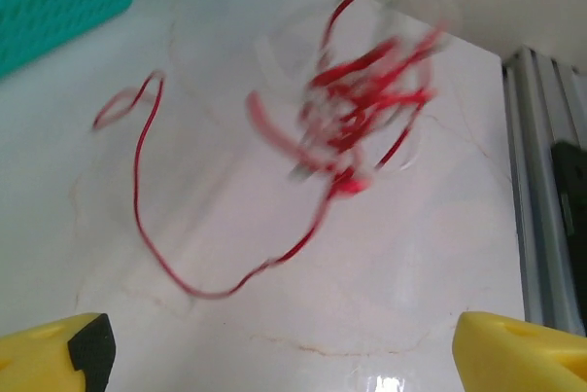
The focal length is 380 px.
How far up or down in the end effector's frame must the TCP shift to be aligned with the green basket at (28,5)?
7.3 cm up.
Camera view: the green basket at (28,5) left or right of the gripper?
left
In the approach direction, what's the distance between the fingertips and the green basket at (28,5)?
16.3 cm.
